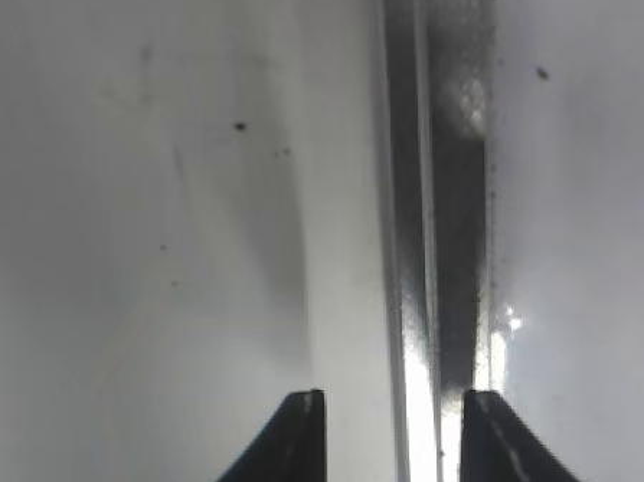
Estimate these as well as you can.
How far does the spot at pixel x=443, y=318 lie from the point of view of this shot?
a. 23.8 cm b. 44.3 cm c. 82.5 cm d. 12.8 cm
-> d
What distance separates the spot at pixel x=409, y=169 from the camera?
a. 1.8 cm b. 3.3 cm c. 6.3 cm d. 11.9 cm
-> d
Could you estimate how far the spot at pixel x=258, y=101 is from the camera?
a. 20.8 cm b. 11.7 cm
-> b
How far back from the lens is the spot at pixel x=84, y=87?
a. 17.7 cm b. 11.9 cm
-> b
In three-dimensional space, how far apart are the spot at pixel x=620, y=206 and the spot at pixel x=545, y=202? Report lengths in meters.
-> 0.013 m
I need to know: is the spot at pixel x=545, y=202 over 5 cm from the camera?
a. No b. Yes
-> b
